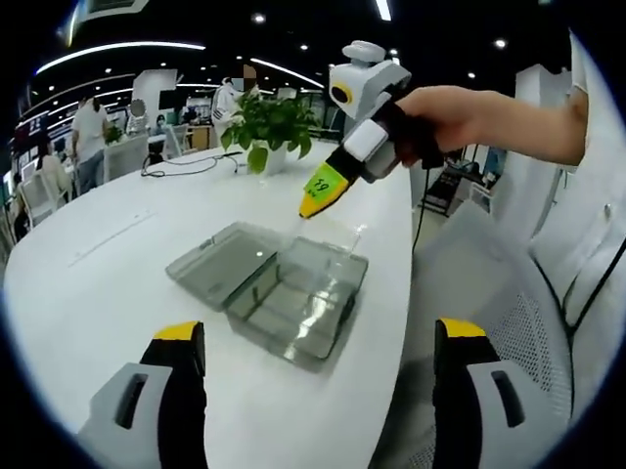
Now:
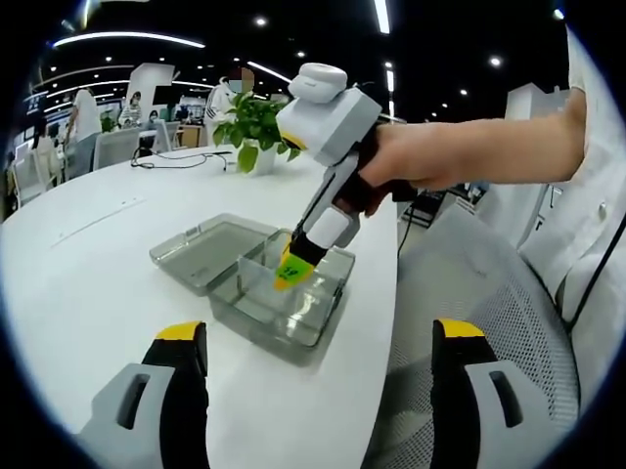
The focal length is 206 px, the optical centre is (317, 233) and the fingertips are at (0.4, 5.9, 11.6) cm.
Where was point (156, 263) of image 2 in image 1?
[173, 279]
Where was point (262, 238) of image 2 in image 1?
[275, 248]
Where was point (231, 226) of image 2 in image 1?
[244, 235]
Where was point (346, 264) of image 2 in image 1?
[359, 270]
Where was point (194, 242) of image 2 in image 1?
[208, 255]
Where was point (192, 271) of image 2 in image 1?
[208, 285]
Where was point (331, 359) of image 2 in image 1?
[342, 367]
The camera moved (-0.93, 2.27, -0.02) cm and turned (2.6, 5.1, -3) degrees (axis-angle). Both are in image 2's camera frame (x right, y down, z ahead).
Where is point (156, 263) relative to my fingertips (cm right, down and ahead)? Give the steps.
In image 1: (173, 279)
Lens distortion: too large to triangulate
Depth by eye ≈ 19.7 cm
Right of the camera ≈ -19.9 cm
Down from the camera ≈ 3.7 cm
From the fingertips = (right, down, depth) - fingertips = (-19.9, 3.7, 19.7) - (0.4, 5.9, 11.6) = (-20.3, -2.2, 8.1) cm
Is that point where the fingertips would close? no
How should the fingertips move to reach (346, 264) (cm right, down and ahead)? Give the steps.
In image 1: (359, 270)
Lens distortion: small
With the camera's turn undone = (359, 270) rotated by (-2.6, -5.1, 3) degrees = (338, 281)
Disparity in y = 281 - 264 = 17 px
Pixels from centre = 281 - 233 = 48 px
Depth = (focal length · move down - pixels from centre · move ahead) / disparity = (206 · 2.27 - 48 · (-0.02)) / 17 = (467.62 - (-0.96)) / 17 = 468.58 / 17 = 27.6 cm
Right of the camera = (x - centre x) · depth / focal length = (346 - 317) · 27.6 / 206 = 3.9 cm
Down from the camera = (y - centre y) · depth / focal length = (264 - 233) · 27.6 / 206 = 4.2 cm
From the fingertips = (right, down, depth) - fingertips = (3.9, 4.2, 27.6) - (0.4, 5.9, 11.6) = (3.5, -1.7, 16.0) cm
Is that point where the fingertips would close? no
